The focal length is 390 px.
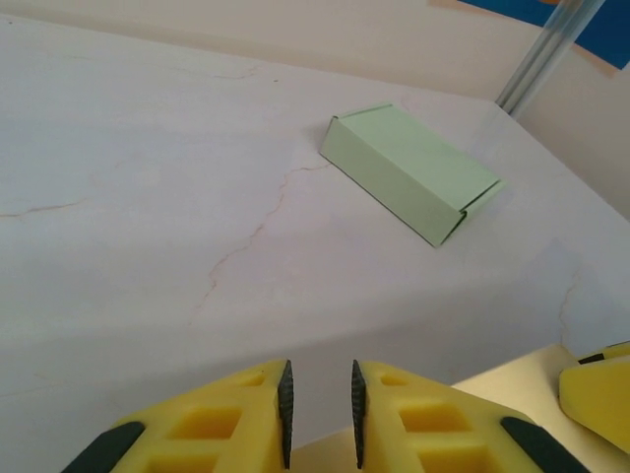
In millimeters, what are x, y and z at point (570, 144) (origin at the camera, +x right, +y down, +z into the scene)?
(427, -153, 642)

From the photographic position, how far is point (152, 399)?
0.186m

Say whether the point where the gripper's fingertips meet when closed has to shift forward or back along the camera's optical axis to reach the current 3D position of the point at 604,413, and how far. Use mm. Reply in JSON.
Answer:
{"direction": "forward", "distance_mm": 22}

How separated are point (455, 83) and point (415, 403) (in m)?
0.693

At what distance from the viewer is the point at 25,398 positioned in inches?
6.68

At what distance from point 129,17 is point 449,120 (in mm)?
432

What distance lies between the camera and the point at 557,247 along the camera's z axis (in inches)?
16.01

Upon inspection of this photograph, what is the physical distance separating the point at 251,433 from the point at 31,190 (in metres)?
0.263

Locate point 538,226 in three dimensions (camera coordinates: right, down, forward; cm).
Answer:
(24.8, -1.1, 42.6)

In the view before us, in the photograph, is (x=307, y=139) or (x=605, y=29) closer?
(x=307, y=139)

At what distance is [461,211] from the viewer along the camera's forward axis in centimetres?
31.5

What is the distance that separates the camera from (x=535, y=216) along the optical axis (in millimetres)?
441

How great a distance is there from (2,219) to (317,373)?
0.207 metres

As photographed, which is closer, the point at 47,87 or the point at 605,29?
the point at 47,87

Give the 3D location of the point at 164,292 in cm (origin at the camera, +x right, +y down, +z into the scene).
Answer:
(-8.9, 3.3, 22.8)

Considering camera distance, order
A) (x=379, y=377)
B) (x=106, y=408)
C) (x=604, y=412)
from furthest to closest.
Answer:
1. (x=106, y=408)
2. (x=604, y=412)
3. (x=379, y=377)

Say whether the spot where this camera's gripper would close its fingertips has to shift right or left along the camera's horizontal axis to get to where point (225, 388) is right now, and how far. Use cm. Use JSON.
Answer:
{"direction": "left", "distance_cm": 1.9}

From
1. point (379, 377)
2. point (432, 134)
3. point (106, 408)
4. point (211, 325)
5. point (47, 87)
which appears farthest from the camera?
point (432, 134)

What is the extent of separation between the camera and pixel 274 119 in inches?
16.00

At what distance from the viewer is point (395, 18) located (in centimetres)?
53.8

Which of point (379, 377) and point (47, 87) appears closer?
point (379, 377)

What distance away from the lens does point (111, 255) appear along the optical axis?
23.3 cm

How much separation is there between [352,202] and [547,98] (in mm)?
541

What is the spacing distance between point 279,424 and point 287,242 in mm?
214

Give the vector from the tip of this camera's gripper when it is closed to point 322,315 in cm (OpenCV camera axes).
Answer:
(0.3, 1.7, 15.8)

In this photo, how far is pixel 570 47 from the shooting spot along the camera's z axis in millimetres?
637

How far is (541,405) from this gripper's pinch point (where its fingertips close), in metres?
0.079
